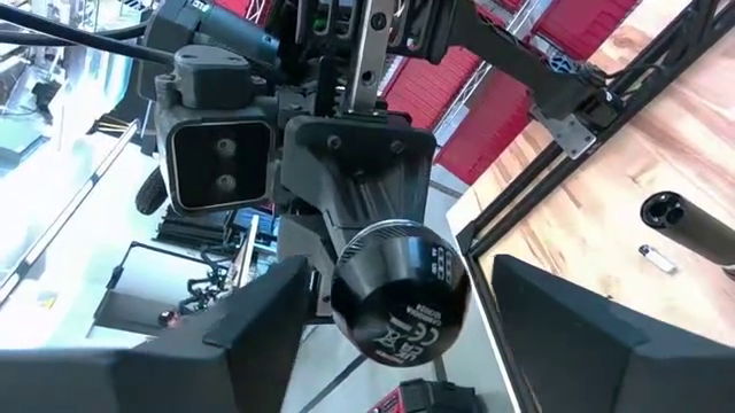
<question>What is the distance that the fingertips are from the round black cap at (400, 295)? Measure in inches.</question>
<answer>0.3 inches</answer>
